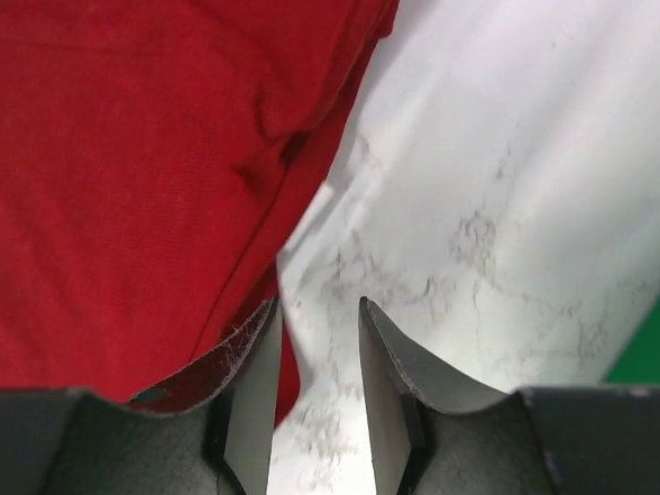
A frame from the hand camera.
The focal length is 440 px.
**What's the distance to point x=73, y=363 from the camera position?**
around 6.7 in

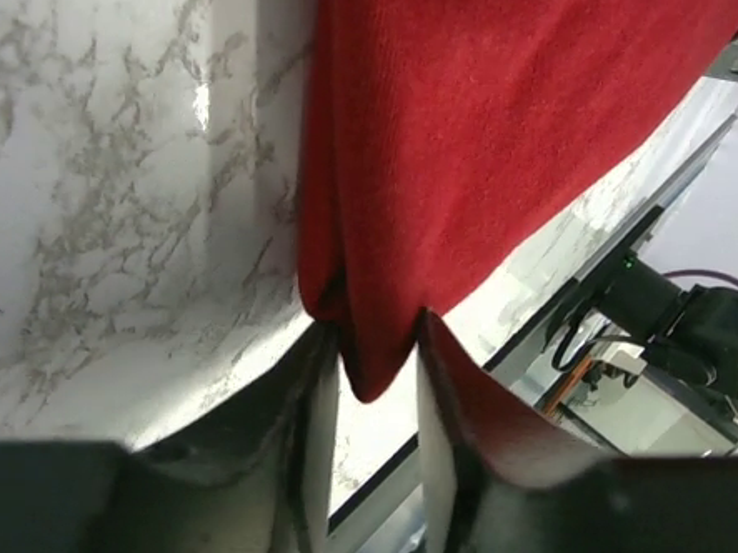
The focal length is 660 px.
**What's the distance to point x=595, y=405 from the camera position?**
around 184.1 in

